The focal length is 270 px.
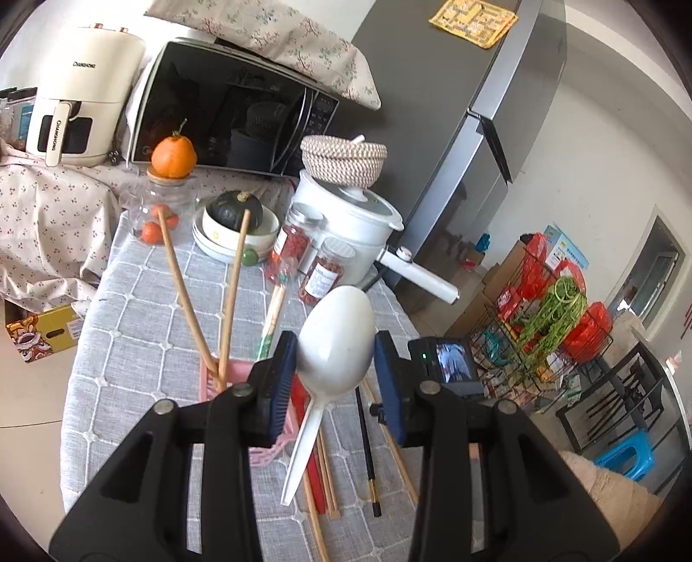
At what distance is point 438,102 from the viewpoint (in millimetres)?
584

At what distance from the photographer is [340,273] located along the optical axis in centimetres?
46.0

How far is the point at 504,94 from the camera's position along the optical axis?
0.460 m

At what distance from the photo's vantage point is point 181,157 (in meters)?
0.347

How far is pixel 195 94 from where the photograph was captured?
364mm

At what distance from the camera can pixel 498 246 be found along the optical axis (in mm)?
2449

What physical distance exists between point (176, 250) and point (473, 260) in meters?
2.631

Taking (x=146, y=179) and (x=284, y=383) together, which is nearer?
(x=284, y=383)

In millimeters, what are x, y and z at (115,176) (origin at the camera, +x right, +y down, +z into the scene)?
(-438, -192, 372)

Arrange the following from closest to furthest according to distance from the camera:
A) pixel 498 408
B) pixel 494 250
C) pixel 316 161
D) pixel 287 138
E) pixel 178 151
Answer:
pixel 498 408 → pixel 178 151 → pixel 316 161 → pixel 287 138 → pixel 494 250

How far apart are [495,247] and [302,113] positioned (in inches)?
104.20

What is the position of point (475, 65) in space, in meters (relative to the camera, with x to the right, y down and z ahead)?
(0.388, -0.567, 0.482)

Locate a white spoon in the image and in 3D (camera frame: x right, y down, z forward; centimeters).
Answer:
(333, 342), at (0.0, 3.0, 11.1)

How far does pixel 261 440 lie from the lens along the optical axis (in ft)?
0.209

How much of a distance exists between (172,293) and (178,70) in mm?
393

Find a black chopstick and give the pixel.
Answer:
[368,450]

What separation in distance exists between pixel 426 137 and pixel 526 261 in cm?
42.2

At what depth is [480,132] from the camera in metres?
0.530

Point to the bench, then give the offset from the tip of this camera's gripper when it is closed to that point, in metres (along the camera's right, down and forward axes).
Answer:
(143, 303), offset (-0.272, 0.010, 0.177)

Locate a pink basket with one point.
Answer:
(242, 376)
